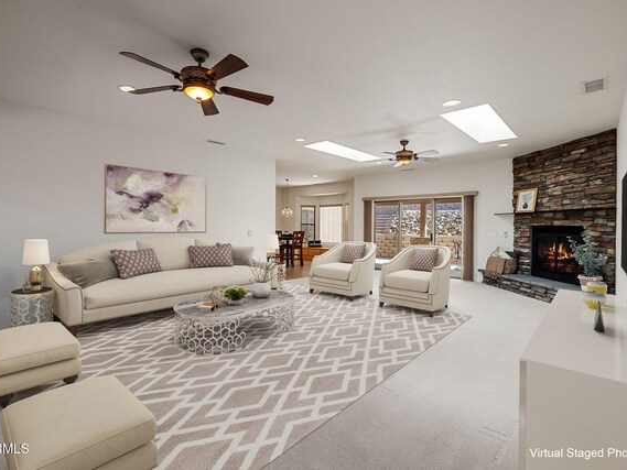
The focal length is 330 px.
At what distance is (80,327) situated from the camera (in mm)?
3641

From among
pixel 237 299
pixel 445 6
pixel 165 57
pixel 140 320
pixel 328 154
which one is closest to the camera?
pixel 445 6

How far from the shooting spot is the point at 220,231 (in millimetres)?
5868

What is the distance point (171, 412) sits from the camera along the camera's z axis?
6.70 feet

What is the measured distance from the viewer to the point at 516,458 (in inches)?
67.7

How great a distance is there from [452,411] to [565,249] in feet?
16.7

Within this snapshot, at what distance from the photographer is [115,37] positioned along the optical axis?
2.42 m

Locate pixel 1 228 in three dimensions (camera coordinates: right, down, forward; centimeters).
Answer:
(-361, -8, 363)

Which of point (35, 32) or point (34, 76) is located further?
point (34, 76)

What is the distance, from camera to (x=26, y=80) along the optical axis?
309 centimetres

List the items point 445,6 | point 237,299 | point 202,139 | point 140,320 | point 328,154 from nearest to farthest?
point 445,6
point 237,299
point 140,320
point 202,139
point 328,154

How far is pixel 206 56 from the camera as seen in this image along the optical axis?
8.79ft

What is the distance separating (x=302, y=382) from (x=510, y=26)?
2.97 m

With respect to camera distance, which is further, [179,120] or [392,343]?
[179,120]

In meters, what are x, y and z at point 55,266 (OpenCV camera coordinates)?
(-2.99, 0.37, 3.66)

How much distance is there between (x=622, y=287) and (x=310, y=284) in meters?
3.86

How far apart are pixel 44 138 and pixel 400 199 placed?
720 cm

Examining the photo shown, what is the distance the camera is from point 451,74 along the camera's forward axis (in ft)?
9.90

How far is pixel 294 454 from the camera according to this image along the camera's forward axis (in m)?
1.70

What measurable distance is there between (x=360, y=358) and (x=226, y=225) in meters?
3.85

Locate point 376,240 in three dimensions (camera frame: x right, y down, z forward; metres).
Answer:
(1.72, 0.15, 9.05)

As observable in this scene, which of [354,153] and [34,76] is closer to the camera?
[34,76]

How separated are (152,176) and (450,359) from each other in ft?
15.2
